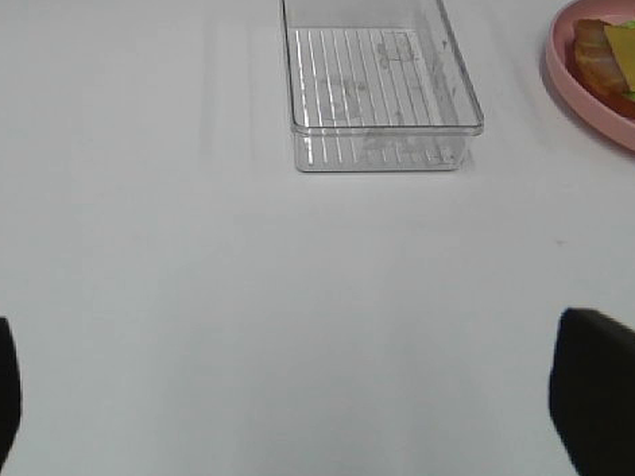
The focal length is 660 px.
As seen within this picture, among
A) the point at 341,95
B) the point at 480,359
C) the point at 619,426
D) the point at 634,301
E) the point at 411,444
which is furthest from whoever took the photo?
the point at 341,95

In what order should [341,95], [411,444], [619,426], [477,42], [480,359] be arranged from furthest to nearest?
1. [477,42]
2. [341,95]
3. [480,359]
4. [411,444]
5. [619,426]

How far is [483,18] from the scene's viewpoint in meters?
0.603

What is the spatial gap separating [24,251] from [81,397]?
0.109m

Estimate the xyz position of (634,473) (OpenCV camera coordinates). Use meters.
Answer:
(0.046, 0.034, 0.103)

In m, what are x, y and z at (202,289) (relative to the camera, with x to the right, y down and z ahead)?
(-0.071, 0.032, 0.413)

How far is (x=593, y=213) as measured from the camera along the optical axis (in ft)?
1.558

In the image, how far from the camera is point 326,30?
22.71 inches

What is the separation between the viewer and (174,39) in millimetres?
554

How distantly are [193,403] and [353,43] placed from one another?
1.120 ft

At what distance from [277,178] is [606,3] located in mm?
351

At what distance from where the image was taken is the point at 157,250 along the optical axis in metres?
0.428

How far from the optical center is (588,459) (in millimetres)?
116

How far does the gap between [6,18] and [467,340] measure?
0.460m

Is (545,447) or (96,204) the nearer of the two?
(545,447)

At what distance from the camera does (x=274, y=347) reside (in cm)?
39.5

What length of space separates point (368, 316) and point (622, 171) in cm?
23.2

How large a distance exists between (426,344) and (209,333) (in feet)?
0.421

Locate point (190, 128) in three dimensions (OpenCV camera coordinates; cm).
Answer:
(-9.6, -8.2, 49.4)

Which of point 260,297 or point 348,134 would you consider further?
point 348,134

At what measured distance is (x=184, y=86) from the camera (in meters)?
0.520

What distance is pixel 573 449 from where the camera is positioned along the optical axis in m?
0.120

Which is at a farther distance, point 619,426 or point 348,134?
point 348,134
